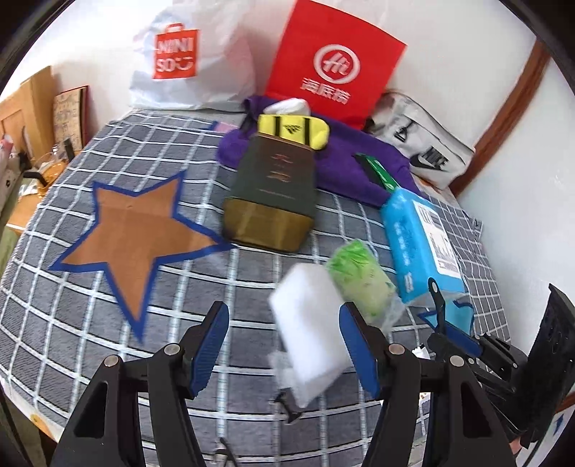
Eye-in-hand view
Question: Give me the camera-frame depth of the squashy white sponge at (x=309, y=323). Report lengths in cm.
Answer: The depth is 14.3 cm.

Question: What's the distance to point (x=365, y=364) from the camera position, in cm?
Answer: Around 7.4 cm.

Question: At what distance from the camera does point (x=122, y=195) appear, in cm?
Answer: The camera is 19.7 cm from point (x=122, y=195).

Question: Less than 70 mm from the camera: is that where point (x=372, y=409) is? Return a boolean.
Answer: False

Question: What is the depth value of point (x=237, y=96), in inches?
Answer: Roughly 13.0 in from the viewpoint.

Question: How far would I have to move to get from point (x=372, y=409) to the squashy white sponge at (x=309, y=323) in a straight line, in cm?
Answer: Estimated: 12.6 cm.

